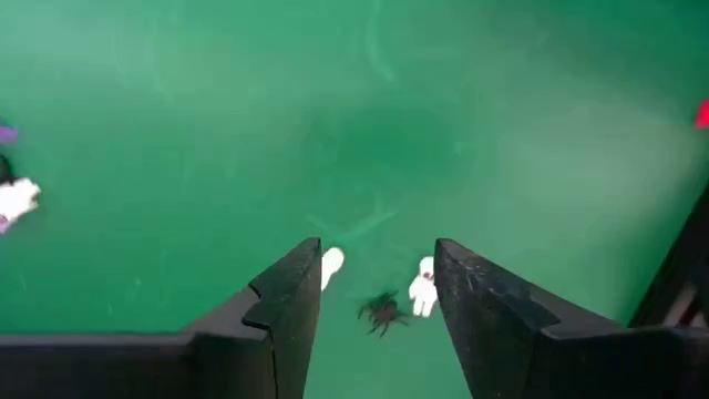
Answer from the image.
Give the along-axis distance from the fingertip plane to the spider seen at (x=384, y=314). about 0.097 meters
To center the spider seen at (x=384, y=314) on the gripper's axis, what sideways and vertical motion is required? 0.010 meters to the right, 0.097 meters down
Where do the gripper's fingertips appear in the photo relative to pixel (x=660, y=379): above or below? above
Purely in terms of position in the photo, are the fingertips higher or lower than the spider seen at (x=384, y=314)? higher
